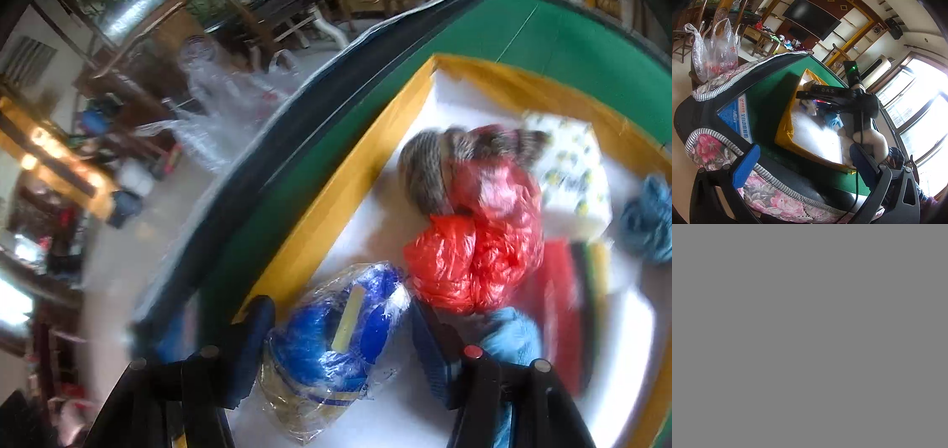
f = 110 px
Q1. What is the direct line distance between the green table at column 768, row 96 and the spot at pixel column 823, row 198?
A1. 23.3 centimetres

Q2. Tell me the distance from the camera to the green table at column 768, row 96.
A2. 22.4 centimetres

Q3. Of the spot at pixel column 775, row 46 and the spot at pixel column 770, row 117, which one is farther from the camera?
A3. the spot at pixel column 775, row 46

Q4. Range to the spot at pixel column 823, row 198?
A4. 14.1 centimetres

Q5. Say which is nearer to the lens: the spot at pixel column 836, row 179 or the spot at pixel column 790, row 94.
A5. the spot at pixel column 836, row 179

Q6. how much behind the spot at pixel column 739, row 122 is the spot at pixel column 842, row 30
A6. 159.0 centimetres

